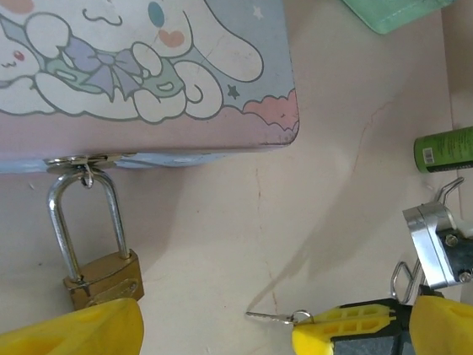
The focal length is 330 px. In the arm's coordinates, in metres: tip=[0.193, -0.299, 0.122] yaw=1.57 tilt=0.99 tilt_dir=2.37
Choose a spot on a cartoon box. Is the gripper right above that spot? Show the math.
Cartoon box: at (143, 65)
Going straight down, the gripper lands at: (139, 288)
Offset right in the image: about -0.030 m
Offset up in the image: about 0.076 m
Image right, in the arm's axes = (cos(yaw), sin(yaw)) = (cos(1.57), sin(1.57)) = (0.001, 1.000)
Image up, in the arm's axes = (-sin(yaw), cos(yaw)) = (-1.000, 0.001)
Move = offset right * image right + offset up * image up = -0.030 * (0.001, 1.000) + 0.076 * (-1.000, 0.001) = (-0.076, -0.030) m
Goal = tip + move = (0.193, -0.299) + (-0.076, -0.030) = (0.117, -0.329) m
Distance to move = sqrt((-0.076)^2 + (-0.030)^2) = 0.082 m
Lined up (within 0.02 m)? 0.082 >= 0.02, so no
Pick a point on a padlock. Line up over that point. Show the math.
Padlock: at (103, 281)
Going straight down, the gripper lands at: (139, 288)
Offset right in the image: about -0.019 m
Offset up in the image: about 0.005 m
Image right, in the arm's axes = (cos(yaw), sin(yaw)) = (cos(1.57), sin(1.57)) = (0.001, 1.000)
Image up, in the arm's axes = (-sin(yaw), cos(yaw)) = (-1.000, 0.001)
Move = offset right * image right + offset up * image up = -0.019 * (0.001, 1.000) + 0.005 * (-1.000, 0.001) = (-0.005, -0.019) m
Goal = tip + move = (0.193, -0.299) + (-0.005, -0.019) = (0.188, -0.318) m
Distance to move = sqrt((-0.005)^2 + (-0.019)^2) = 0.01965 m
Lined up already (within 0.02 m)? 0.01965 < 0.02, so yes
